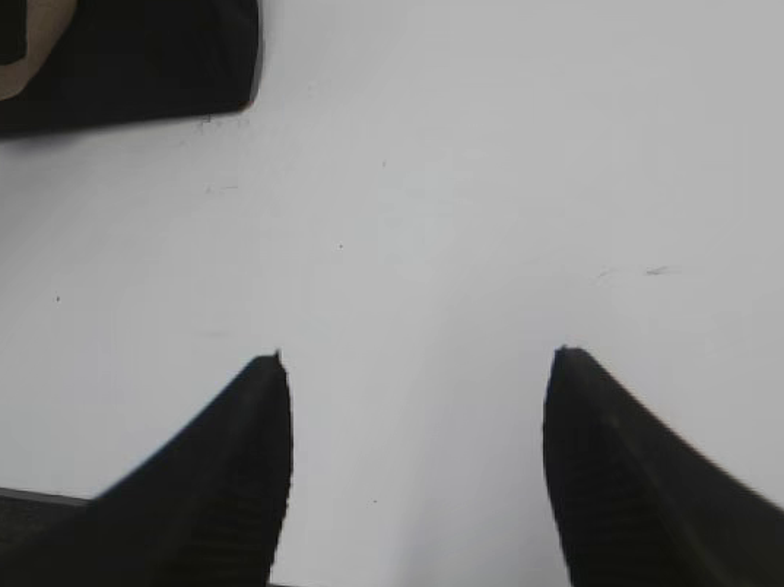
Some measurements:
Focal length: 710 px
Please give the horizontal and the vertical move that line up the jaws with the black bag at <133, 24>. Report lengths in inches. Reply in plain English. The offset is 6.1 inches left and 1.0 inches up.
